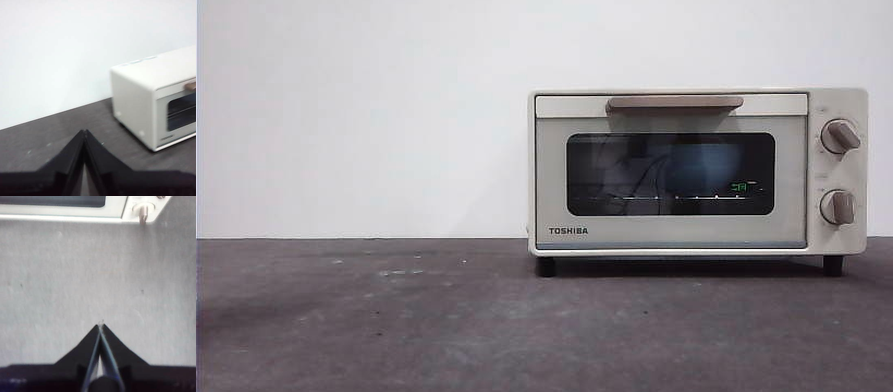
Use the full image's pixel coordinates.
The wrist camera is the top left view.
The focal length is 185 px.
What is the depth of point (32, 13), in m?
0.620
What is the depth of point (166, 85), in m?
0.406
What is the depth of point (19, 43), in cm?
64.0
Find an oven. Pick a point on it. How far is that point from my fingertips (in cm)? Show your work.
Where the fingertips would meet: pixel (85, 143), depth ≈ 12.3 cm
Oven: pixel (154, 94), depth ≈ 40.5 cm
Forward = object depth - fingertip depth = 40.5 - 12.3 = 28.2 cm
Right of the fingertips ≈ 15.3 cm
Down from the fingertips ≈ -3.9 cm
Straight-line distance = √(forward² + right² + down²) = √(28.2² + 15.3² + (-3.9)²) = 32.3 cm
